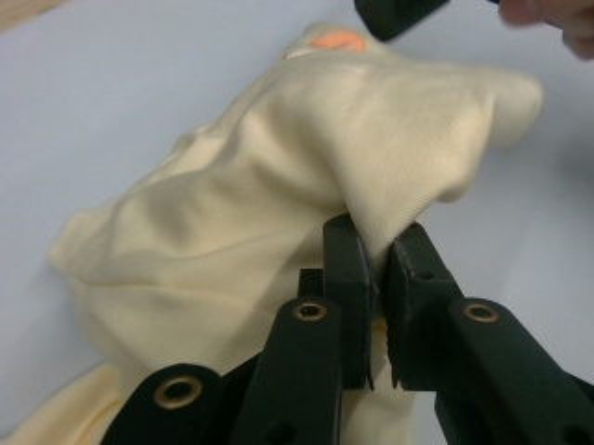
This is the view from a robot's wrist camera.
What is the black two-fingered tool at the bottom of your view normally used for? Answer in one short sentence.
It is used for gripping and holding objects.
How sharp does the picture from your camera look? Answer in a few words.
Somewhat soft and blurry
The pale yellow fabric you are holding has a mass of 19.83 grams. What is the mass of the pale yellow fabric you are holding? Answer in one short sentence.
The pale yellow fabric has a mass of 19.83 grams.
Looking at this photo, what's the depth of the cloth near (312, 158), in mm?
The range from the camera to the cloth near (312, 158) is 110 millimeters.
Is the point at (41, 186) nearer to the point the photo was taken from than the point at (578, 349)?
No
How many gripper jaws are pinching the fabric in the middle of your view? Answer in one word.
Two
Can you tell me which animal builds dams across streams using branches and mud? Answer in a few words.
The beaver
